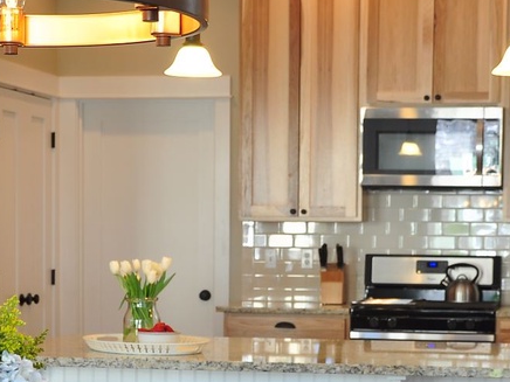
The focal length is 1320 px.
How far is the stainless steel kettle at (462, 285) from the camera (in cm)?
711.3
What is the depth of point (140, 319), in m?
4.547
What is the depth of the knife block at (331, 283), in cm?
722.7
